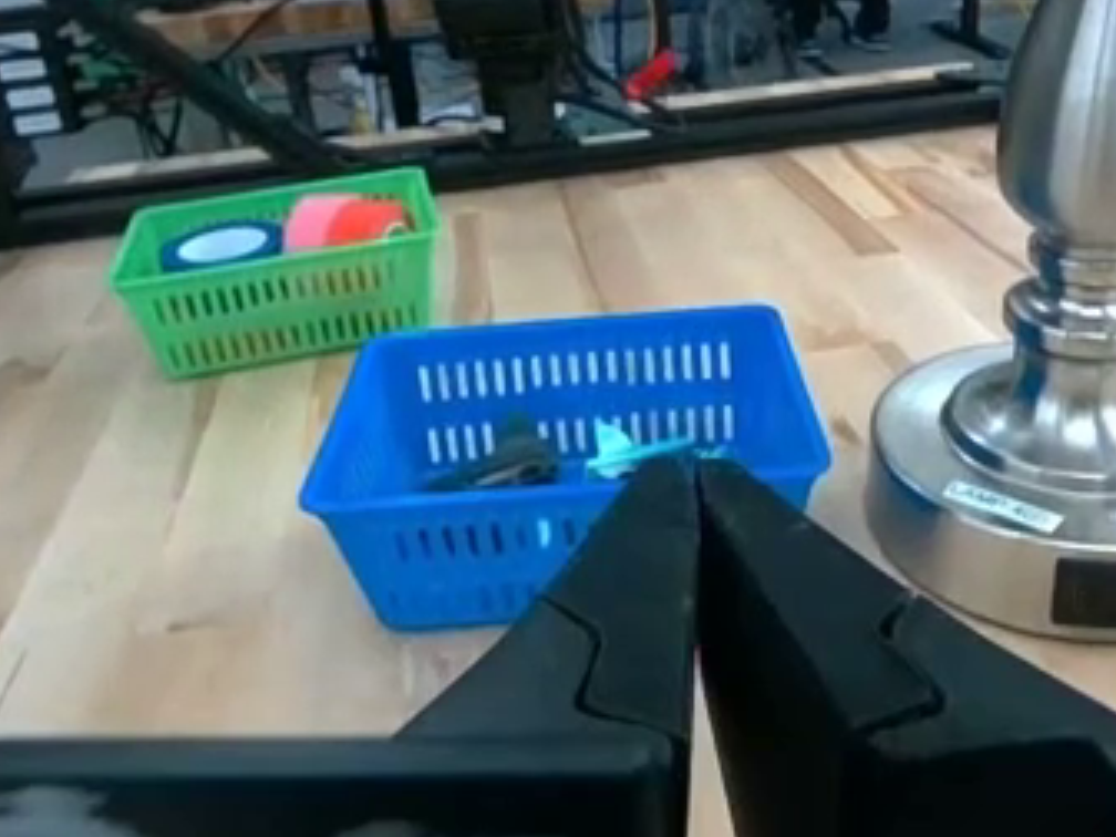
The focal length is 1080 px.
Q: Is a leftward sweep from the image centre the one that risks meeting the small green box @ column 287, row 307?
A: Yes.
Q: Pushing the small green box @ column 287, row 307 rightward: does that bring it nearer the image centre?
A: Yes.
